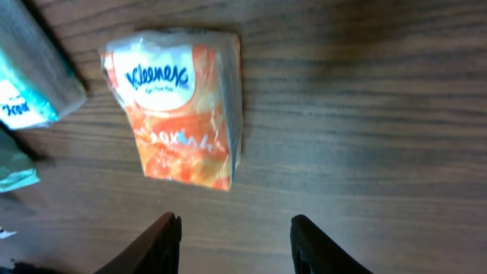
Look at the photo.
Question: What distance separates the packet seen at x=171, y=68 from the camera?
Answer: 9.0 cm

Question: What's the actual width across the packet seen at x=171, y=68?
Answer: 5.1 cm

